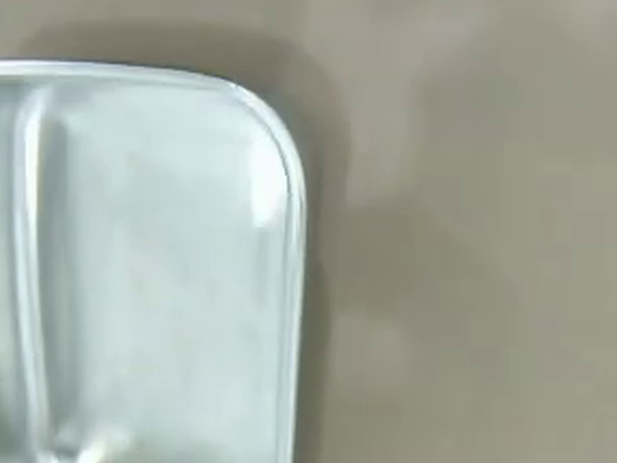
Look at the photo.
line length the surface at (x=577, y=393) to the surface at (x=200, y=16) = 6.8 inches
larger camera distance the surface at (x=517, y=112) or the surface at (x=455, y=455) = the surface at (x=455, y=455)
the surface at (x=577, y=393) z-depth = 9.6 inches
viewer distance to the surface at (x=200, y=16) = 9.5 inches
Distance (the surface at (x=510, y=43), the surface at (x=241, y=170)) = 3.7 inches
point-to-point distance the surface at (x=543, y=361)–the surface at (x=517, y=112) = 3.2 inches
depth reading for the surface at (x=543, y=361) = 9.6 inches
the surface at (x=510, y=43) camera depth = 8.7 inches
